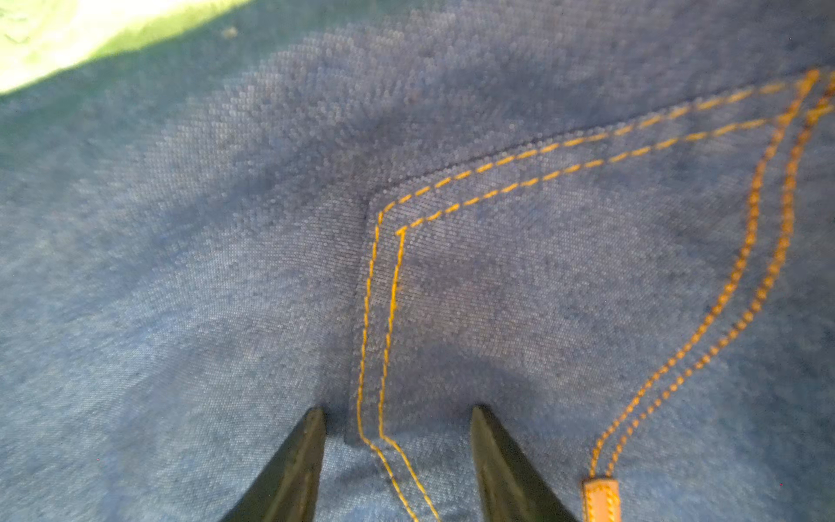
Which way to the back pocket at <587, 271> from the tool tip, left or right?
right
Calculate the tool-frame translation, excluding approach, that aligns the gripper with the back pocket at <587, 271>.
right 5.5 cm, up 4.7 cm
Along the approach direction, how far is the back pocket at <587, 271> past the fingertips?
~0.9 cm
